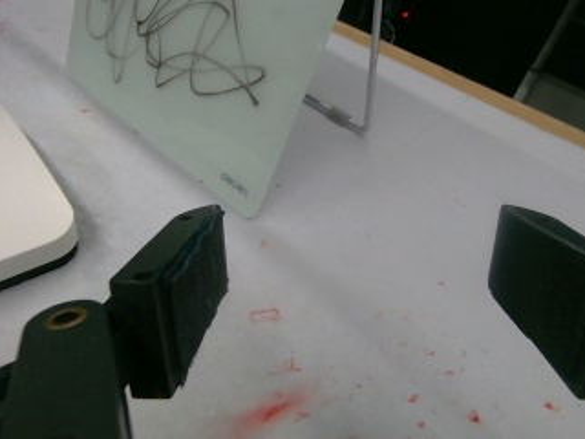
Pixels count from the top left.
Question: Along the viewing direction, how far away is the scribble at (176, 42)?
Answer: 24.5 centimetres.

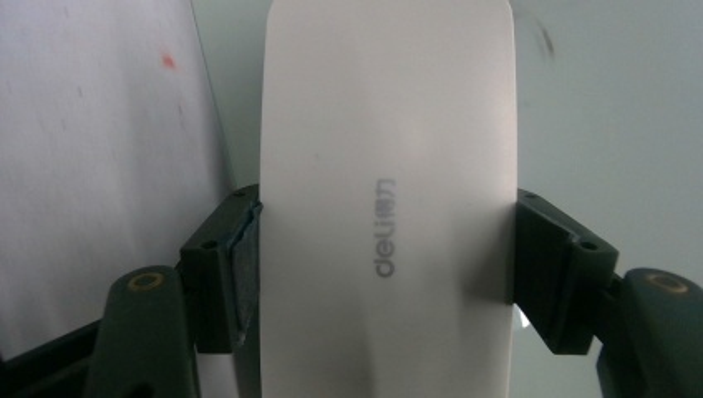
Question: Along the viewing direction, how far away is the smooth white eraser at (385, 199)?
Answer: 8.5 centimetres.

